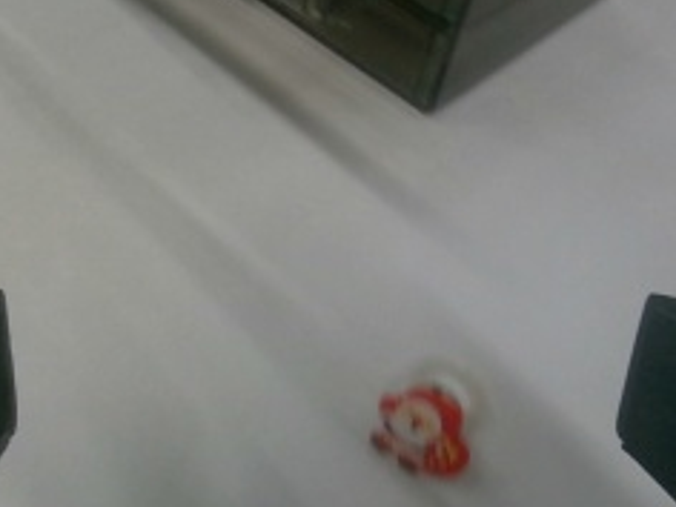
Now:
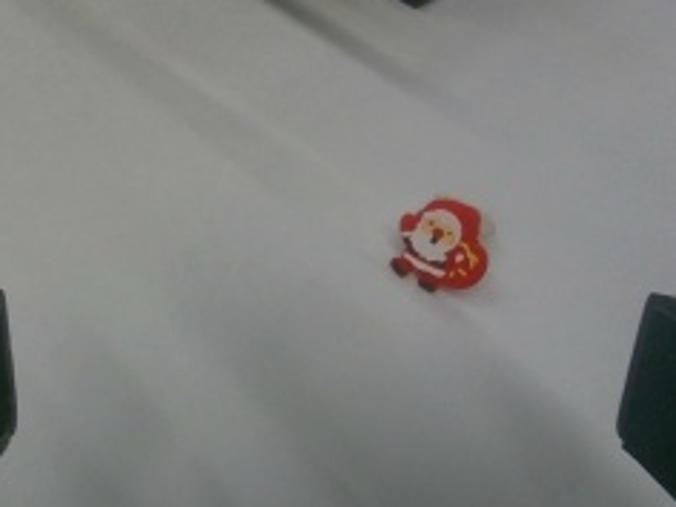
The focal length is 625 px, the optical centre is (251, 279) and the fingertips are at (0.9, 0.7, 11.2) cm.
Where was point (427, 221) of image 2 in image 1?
[407, 407]
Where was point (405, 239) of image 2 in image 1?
[385, 420]
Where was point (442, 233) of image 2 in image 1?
[421, 422]
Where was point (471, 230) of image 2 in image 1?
[452, 424]
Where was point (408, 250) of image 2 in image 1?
[388, 431]
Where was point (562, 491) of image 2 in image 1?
out of view
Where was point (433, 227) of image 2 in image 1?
[413, 415]
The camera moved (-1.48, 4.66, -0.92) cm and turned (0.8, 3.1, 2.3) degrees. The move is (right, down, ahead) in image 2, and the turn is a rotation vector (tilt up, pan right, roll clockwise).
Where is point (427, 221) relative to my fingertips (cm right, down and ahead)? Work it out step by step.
Same point in image 1: (407, 407)
Lens distortion: small
With the camera's turn undone = (407, 407) rotated by (-0.8, -3.1, -2.3) degrees = (377, 409)
Disparity in y = 409 - 221 = 188 px
Pixels from centre = 409 - 279 = 130 px
Depth = (focal length * move down - pixels from centre * move ahead) / disparity = (625 * 4.66 - 130 * (-0.92)) / 188 = (2912.5 - (-119.6)) / 188 = 3032.1 / 188 = 16.1 cm
Right of the camera = (x - centre x) * depth / focal length = (427 - 251) * 16.1 / 625 = 4.5 cm
Down from the camera = (y - centre y) * depth / focal length = (221 - 279) * 16.1 / 625 = -1.5 cm
Offset = (right, down, depth) - fingertips = (4.5, -1.5, 16.1) - (0.9, 0.7, 11.2) = (3.6, -2.2, 4.9) cm
Between the fingers? no
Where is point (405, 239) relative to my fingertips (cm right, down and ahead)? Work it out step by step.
Same point in image 1: (385, 420)
Lens distortion: small
With the camera's turn undone = (385, 420) rotated by (-0.8, -3.1, -2.3) degrees = (356, 423)
Disparity in y = 423 - 239 = 184 px
Pixels from centre = 423 - 279 = 144 px
Depth = (focal length * move down - pixels from centre * move ahead) / disparity = (625 * 4.66 - 144 * (-0.92)) / 184 = (2912.5 - (-132.48)) / 184 = 3044.98 / 184 = 16.5 cm
Right of the camera = (x - centre x) * depth / focal length = (405 - 251) * 16.5 / 625 = 4.1 cm
Down from the camera = (y - centre y) * depth / focal length = (239 - 279) * 16.5 / 625 = -1.1 cm
Offset = (right, down, depth) - fingertips = (4.1, -1.1, 16.5) - (0.9, 0.7, 11.2) = (3.2, -1.8, 5.3) cm
Between the fingers? no
